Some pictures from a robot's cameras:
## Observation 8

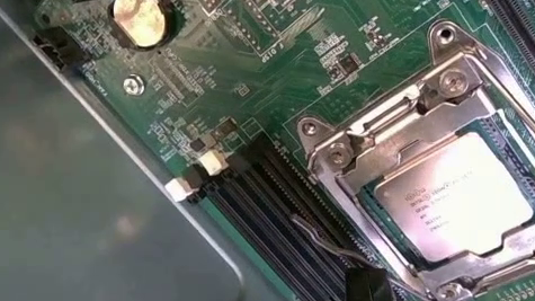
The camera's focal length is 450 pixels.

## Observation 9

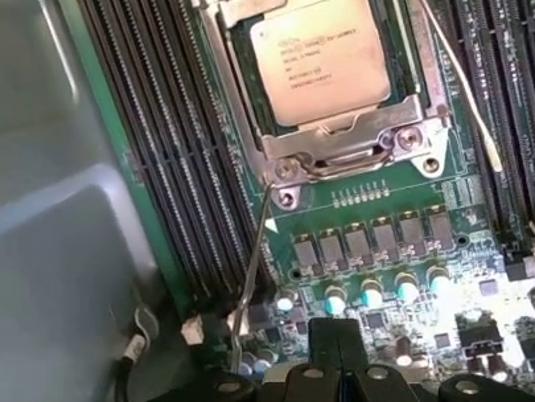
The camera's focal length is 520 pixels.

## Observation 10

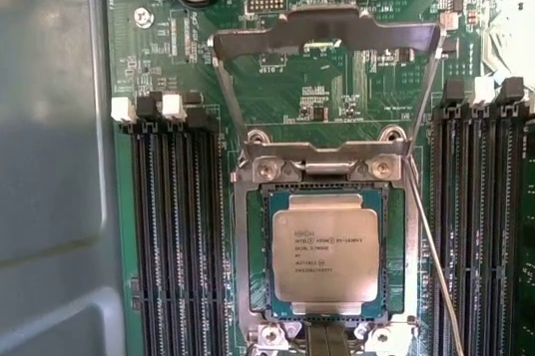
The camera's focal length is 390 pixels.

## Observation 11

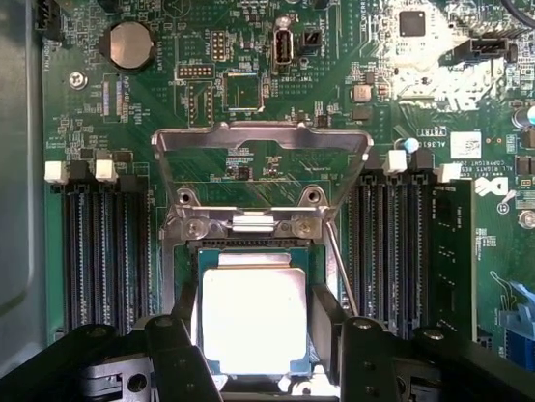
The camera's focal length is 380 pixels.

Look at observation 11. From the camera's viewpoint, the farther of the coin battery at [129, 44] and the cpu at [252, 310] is the coin battery.
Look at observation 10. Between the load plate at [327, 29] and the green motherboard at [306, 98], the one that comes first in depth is the load plate.
